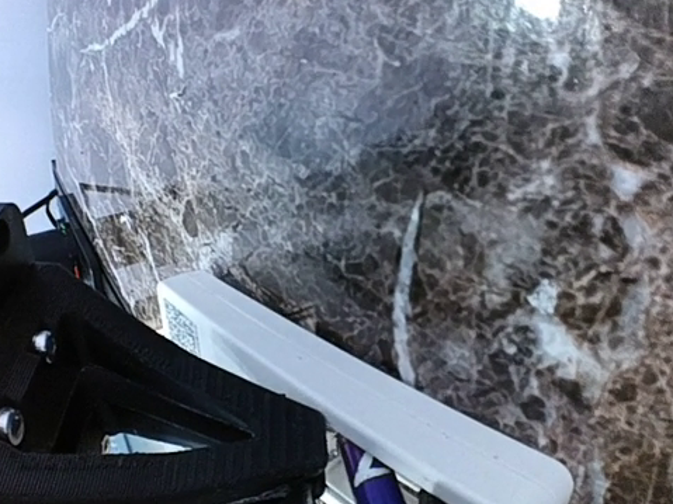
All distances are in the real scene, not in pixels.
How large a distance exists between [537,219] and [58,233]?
508mm

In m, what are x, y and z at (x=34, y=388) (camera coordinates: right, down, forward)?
(-0.062, 0.027, 0.082)

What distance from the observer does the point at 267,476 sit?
85 mm

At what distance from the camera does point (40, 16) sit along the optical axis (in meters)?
0.489

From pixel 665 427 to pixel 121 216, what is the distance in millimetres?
309

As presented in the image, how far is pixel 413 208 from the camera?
9.4 cm

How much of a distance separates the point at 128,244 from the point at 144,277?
0.032m

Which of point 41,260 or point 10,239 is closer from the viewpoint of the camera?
point 10,239

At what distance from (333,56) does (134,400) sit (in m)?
0.094

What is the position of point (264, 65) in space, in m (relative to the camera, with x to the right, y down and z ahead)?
(-0.020, -0.051, 0.124)

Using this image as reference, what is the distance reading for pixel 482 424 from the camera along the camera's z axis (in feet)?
0.300

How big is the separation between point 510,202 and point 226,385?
0.225 feet

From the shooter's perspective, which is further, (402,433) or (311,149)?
(311,149)

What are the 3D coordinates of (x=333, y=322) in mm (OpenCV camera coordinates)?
(-1, 19, 127)

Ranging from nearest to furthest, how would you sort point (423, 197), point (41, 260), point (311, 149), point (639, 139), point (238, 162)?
1. point (639, 139)
2. point (423, 197)
3. point (311, 149)
4. point (238, 162)
5. point (41, 260)

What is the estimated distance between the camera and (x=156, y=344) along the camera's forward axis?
3.97 inches

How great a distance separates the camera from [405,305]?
10.3cm

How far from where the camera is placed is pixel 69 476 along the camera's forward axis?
0.068 m

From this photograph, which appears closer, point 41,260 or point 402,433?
point 402,433

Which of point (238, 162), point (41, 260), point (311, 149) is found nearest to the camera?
point (311, 149)

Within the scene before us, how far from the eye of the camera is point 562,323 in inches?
2.89

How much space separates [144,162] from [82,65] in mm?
173

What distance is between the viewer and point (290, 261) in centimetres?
13.6
